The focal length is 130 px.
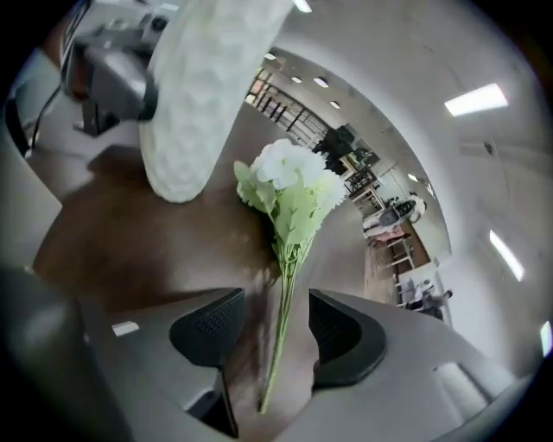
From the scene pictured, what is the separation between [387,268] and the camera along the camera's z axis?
9.898 ft

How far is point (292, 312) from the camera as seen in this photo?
139 millimetres

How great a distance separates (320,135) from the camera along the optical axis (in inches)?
81.73

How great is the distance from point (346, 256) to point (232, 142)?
36.1 centimetres

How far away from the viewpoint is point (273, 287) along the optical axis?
0.141 meters

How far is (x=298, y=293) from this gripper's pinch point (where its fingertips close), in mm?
73

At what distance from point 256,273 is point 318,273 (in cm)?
11.1

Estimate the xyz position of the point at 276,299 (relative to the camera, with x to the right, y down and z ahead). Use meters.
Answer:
(0.001, 0.085, 0.136)

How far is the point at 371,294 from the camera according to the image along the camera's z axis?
1.791 meters

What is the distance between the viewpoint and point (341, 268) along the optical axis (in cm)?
24.4

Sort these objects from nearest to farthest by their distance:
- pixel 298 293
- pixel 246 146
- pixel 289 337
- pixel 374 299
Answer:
pixel 289 337
pixel 298 293
pixel 246 146
pixel 374 299

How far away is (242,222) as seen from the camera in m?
0.160

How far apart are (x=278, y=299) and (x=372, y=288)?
271.5cm

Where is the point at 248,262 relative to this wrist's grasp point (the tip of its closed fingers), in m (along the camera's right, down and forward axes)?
(-0.024, -0.011, 0.032)

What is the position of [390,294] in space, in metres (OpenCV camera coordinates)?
(2.766, 1.730, 2.336)

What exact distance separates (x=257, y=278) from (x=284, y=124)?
4.221 m

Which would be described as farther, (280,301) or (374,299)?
(374,299)

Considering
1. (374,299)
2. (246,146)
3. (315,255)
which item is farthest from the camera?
(374,299)

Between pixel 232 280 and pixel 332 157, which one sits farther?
pixel 332 157

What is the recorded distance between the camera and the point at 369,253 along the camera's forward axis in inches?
100.86

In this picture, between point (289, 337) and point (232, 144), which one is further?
point (232, 144)

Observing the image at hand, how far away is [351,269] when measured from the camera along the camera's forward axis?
10.49 inches

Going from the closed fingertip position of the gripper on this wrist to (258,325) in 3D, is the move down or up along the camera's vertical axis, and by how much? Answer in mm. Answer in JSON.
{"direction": "down", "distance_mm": 50}

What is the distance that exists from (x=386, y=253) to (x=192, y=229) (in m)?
5.463

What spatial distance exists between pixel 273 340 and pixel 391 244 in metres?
6.229

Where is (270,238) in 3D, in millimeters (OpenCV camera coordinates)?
(-8, 20, 174)

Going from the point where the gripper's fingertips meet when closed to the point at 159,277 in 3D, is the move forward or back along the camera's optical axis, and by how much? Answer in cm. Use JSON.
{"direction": "back", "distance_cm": 2.6}
